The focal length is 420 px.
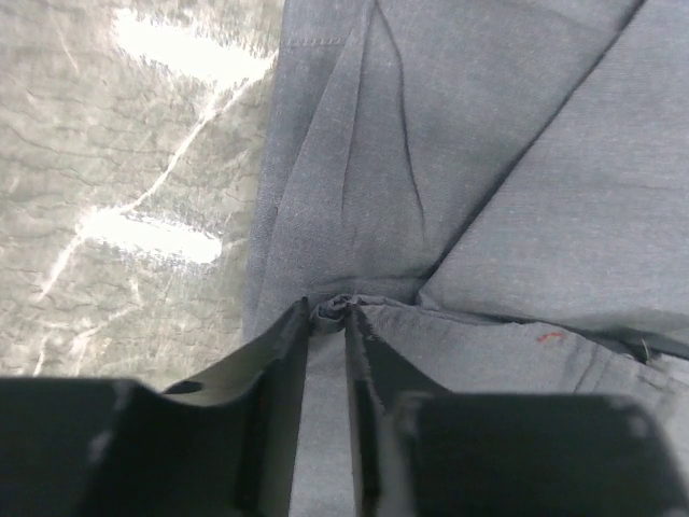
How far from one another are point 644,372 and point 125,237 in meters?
0.203

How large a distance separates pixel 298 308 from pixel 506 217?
83 millimetres

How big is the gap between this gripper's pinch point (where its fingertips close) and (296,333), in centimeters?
3.9

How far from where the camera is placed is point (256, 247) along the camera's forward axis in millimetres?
157

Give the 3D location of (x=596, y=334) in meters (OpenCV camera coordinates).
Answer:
(0.104, 0.030, 0.171)

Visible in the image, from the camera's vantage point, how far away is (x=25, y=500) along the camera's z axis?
0.029 m

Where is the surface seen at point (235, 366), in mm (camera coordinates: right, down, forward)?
(-22, 22, 88)

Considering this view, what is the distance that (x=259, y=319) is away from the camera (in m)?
0.164

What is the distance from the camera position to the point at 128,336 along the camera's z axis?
0.552 feet

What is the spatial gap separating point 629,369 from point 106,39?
0.220 meters

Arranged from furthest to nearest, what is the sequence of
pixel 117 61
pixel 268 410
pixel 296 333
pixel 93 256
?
1. pixel 93 256
2. pixel 117 61
3. pixel 296 333
4. pixel 268 410

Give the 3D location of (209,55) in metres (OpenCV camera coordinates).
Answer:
(-0.044, -0.068, 0.139)

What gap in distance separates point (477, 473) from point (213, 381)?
60mm

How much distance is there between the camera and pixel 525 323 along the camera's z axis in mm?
166

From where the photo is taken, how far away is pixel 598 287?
0.163m

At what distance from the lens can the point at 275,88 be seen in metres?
0.142

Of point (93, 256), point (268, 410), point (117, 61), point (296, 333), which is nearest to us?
point (268, 410)

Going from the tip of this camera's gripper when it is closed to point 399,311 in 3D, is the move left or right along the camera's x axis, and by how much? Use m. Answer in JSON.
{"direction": "right", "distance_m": 0.027}

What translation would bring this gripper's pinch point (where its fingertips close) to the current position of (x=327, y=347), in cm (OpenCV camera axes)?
(0.0, 1.5, 1.3)

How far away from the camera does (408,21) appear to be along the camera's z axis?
0.447 ft

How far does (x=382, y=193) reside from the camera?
15.3 cm

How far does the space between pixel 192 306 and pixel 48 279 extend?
0.053 meters

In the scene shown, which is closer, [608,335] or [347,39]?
[347,39]

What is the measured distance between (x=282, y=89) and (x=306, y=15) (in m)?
0.024

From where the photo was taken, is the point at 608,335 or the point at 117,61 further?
the point at 608,335

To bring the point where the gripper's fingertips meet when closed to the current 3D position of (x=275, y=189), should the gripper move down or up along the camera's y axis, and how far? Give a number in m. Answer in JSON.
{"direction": "up", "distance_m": 0.043}
